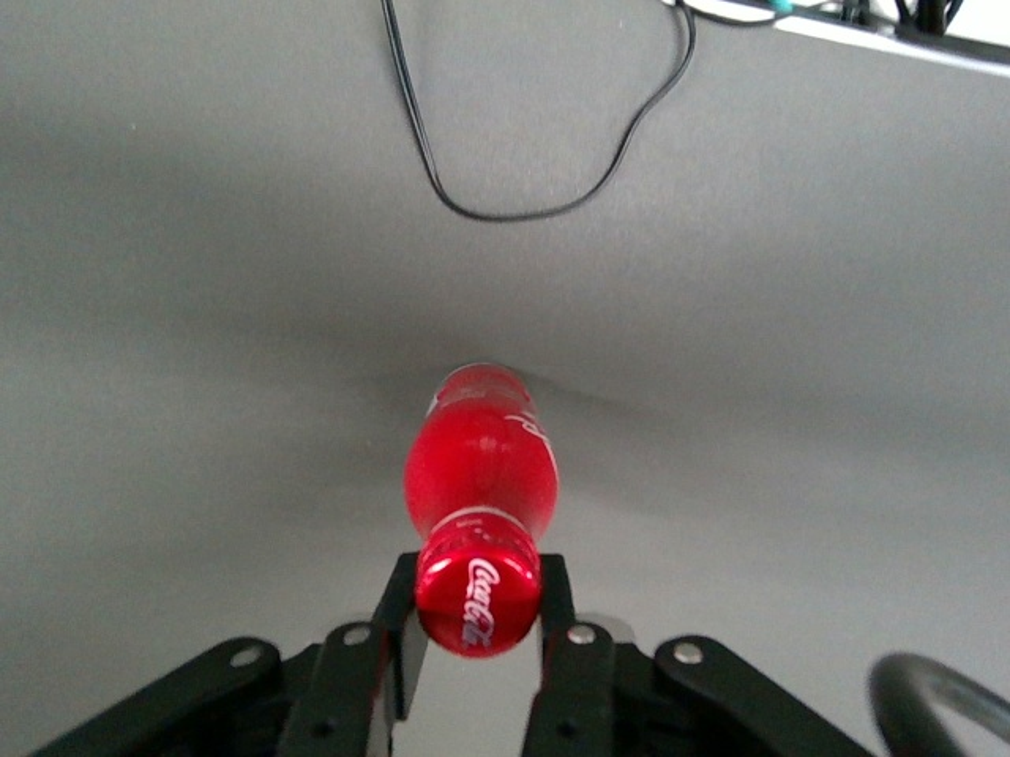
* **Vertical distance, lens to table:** 29.9 cm
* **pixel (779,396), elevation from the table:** 0.0 cm
